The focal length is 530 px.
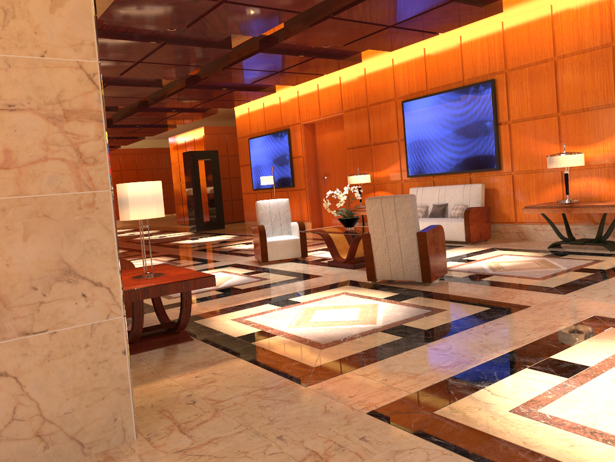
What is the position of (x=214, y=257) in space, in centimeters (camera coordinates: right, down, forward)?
(-167, 85, 958)

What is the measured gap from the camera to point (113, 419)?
248 cm

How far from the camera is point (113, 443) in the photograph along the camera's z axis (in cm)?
248

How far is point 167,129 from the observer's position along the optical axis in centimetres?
1690

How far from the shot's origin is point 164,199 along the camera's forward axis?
27773 millimetres

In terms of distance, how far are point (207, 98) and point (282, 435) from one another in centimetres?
1045

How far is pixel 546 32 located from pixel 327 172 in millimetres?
6137

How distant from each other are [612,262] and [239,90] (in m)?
7.97

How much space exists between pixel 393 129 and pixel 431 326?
689 centimetres

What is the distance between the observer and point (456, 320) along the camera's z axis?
4.14 metres

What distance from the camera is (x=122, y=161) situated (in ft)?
87.0

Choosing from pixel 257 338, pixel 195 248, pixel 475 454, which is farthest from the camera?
pixel 195 248

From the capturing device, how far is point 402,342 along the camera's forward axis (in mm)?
3697

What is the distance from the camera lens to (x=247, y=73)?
9751 mm

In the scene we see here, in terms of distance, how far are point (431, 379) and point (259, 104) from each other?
39.6ft

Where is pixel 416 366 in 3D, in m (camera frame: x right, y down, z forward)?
(0.66, 0.94, 3.21)

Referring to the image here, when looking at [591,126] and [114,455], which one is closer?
[114,455]

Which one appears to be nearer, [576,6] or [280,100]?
[576,6]

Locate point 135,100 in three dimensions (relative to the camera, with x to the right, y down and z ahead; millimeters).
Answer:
(-3708, -2356, 11468)

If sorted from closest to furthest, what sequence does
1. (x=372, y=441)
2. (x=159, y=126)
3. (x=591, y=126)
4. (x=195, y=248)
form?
(x=372, y=441) < (x=591, y=126) < (x=195, y=248) < (x=159, y=126)

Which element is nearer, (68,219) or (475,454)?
(475,454)

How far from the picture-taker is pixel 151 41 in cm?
736

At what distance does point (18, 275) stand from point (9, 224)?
22 cm
